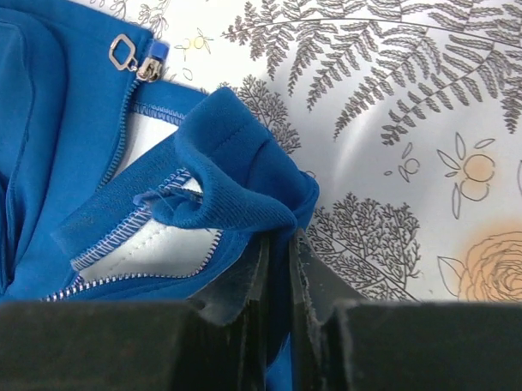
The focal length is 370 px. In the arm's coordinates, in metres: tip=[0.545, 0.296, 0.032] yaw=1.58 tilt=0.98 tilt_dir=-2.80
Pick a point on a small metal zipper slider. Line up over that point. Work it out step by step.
Small metal zipper slider: pixel (148, 71)
Where the gripper would land: (301, 230)
Error right in the image ≈ -0.091 m
Error up in the image ≈ 0.087 m
Image right, in the arm's axes = (cos(yaw), sin(yaw)) = (cos(1.58), sin(1.58)) = (-0.009, 1.000)
Image up, in the arm's axes = (-sin(yaw), cos(yaw)) = (-1.000, -0.009)
Move = error right · image right + error up · image up = -0.091 · (-0.009, 1.000) + 0.087 · (-1.000, -0.009) = (-0.086, -0.092) m
Target = tip + move = (0.545, 0.296) + (-0.086, -0.092) = (0.459, 0.204) m
Distance to move = √((-0.086)² + (-0.092)²) = 0.126 m
Lined up before the move (within 0.02 m)? 0.126 ≥ 0.02, so no
